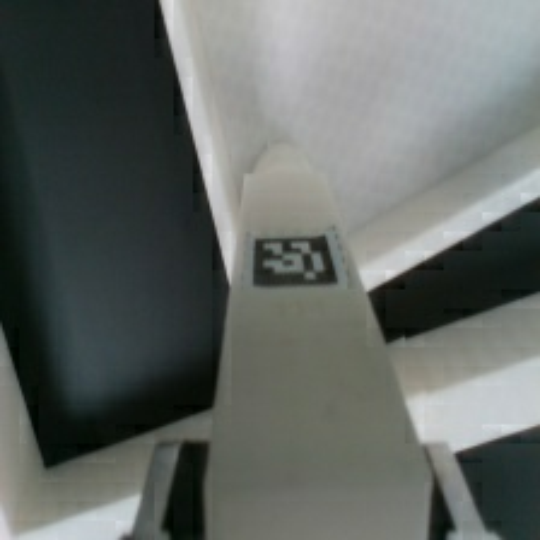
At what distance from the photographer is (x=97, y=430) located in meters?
0.212

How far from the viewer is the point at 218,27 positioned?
0.165 m

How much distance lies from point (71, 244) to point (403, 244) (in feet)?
0.521

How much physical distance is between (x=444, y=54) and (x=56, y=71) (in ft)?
0.569

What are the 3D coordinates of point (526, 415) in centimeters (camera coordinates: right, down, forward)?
(11.3, 3.8, 17.0)

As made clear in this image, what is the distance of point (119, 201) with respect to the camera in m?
0.186

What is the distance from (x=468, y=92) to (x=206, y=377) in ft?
0.489

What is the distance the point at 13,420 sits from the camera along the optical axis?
0.657ft

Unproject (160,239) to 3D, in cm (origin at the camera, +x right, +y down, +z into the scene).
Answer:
(-5.6, -0.7, 19.0)

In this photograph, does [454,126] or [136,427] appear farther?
[136,427]

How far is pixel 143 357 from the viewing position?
7.98 inches

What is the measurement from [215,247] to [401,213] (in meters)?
0.090

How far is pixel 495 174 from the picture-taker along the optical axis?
0.171 metres

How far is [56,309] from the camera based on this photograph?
198 mm

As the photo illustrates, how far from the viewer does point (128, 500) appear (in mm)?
185

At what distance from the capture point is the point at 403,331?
197 millimetres

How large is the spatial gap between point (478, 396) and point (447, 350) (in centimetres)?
1.9

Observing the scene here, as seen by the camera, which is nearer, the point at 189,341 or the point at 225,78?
the point at 225,78

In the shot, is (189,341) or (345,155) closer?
(345,155)

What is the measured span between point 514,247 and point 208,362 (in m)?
0.157

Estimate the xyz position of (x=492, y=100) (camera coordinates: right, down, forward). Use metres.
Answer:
(0.098, -0.042, 0.170)
